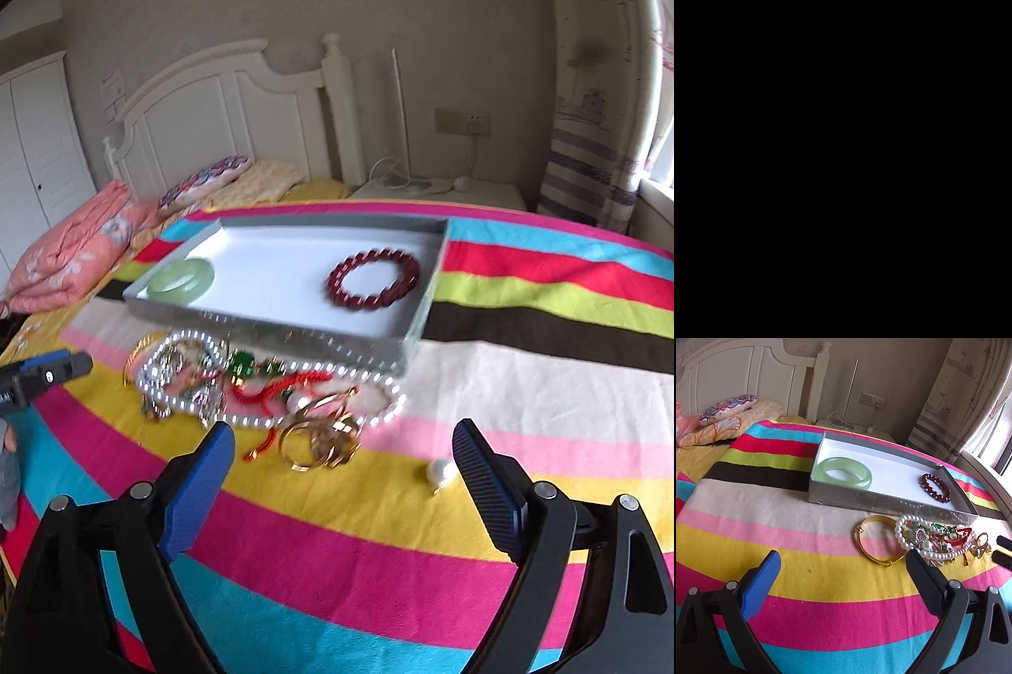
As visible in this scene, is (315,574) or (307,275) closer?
(315,574)

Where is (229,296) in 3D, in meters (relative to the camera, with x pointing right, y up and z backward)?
(-0.100, 0.038, -0.287)

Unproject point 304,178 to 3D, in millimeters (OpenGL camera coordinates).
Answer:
(-122, 596, -1095)

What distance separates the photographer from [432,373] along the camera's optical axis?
184mm

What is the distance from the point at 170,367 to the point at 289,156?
1.115m

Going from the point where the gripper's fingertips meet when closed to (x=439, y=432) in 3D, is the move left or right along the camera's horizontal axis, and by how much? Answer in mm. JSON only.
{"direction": "right", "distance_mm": 49}

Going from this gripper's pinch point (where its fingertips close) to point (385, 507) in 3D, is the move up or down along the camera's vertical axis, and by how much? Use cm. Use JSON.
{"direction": "down", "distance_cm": 4.0}

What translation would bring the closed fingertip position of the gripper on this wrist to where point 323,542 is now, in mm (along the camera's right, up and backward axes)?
(-11, -54, 6)

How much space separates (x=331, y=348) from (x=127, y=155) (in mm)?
1933

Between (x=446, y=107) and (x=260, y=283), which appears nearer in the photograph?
(x=260, y=283)

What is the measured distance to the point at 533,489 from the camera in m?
0.065

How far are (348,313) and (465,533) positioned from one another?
6.62 inches

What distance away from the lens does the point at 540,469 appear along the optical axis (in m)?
0.125

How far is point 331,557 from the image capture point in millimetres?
117

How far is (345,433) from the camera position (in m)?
0.150

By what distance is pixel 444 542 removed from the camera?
11.3 cm

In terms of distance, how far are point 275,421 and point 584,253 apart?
1.110 ft

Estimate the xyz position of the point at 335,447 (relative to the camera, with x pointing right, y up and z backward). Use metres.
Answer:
(-0.001, -0.054, -0.149)

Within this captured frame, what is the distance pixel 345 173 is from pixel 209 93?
702 millimetres

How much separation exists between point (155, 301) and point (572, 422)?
32.9cm

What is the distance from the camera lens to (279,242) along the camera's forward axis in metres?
0.351

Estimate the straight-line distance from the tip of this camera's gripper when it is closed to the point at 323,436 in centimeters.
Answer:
3.1

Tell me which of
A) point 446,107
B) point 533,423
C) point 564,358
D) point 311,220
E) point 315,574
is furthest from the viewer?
point 446,107

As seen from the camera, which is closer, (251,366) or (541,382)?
(541,382)

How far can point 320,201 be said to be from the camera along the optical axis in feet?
1.473

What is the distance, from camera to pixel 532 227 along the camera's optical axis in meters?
0.307

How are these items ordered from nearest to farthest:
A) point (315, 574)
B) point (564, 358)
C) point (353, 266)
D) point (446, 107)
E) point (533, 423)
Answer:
point (315, 574) < point (533, 423) < point (564, 358) < point (353, 266) < point (446, 107)
